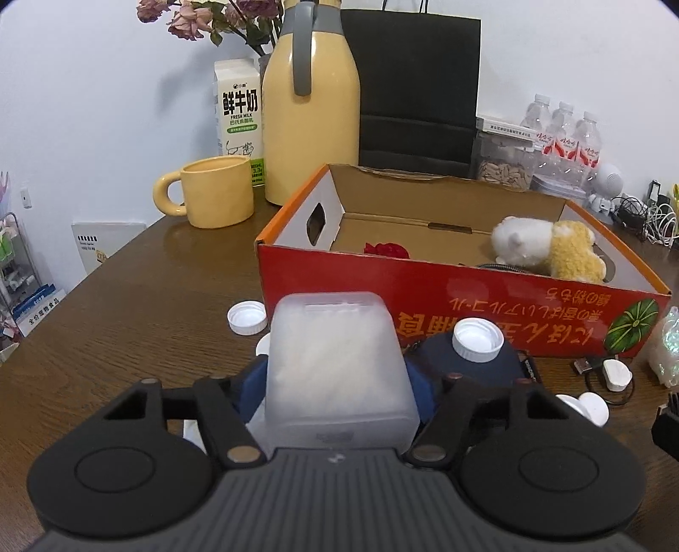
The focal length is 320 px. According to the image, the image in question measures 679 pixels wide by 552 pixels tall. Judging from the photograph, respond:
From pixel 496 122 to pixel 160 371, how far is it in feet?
1.695

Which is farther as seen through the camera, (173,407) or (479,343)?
(479,343)

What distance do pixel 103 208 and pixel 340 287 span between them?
989 millimetres

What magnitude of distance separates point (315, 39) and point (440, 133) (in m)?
0.251

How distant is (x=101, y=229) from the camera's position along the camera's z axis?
815 millimetres

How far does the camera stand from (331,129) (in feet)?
1.206

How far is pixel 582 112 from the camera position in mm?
446

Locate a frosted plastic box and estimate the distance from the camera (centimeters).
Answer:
(339, 365), 12.5 centimeters

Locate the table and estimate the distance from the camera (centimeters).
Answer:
(127,297), 25.1 centimeters

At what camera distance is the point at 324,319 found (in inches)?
5.84

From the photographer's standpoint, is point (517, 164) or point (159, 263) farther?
point (517, 164)

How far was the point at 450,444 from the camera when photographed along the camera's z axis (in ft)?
0.203

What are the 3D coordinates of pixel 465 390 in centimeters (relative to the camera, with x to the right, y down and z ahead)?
(4.0, 3.3, 8.8)

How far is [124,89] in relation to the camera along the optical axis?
22.64 inches

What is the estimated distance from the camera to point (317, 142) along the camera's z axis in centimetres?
37.1

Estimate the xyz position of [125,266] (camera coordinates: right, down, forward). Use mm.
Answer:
(-236, -19, 297)

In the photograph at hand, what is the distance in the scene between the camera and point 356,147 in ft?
1.361

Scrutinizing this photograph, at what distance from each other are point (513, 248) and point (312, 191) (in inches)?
8.13
